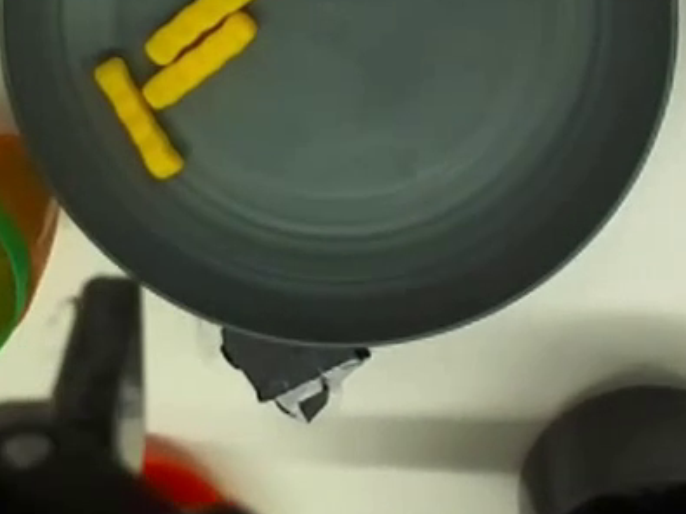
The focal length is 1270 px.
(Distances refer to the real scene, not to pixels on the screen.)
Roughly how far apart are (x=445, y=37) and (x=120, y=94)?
0.130 meters

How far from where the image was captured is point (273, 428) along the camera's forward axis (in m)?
0.578

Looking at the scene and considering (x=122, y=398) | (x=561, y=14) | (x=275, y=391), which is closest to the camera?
(x=122, y=398)

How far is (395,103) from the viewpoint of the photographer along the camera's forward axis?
1.656ft

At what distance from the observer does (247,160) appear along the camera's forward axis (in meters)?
0.521

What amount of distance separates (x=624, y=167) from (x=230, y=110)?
0.508 ft

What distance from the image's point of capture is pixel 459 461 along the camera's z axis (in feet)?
1.885

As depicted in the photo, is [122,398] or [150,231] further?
[150,231]

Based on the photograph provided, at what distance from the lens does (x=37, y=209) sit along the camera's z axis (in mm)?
498

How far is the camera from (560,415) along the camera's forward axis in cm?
55.6

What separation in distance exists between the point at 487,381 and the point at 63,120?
211 millimetres

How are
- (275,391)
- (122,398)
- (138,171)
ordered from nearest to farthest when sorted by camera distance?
(122,398) < (138,171) < (275,391)

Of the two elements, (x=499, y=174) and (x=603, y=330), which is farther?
(x=603, y=330)

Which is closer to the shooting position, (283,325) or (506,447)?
(283,325)

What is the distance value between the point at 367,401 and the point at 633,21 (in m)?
0.202

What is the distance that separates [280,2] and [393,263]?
0.381ft

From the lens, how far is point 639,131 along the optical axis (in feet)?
1.555

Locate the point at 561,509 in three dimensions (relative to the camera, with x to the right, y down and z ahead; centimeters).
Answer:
(8.0, 9.2, 48.8)

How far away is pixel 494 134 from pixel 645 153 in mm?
61

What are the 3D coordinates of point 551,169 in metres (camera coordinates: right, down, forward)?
(0.080, -0.034, 0.499)

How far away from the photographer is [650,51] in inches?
18.32

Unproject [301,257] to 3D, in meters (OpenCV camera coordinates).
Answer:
(-0.018, 0.000, 0.531)

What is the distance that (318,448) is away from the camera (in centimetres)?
57.9
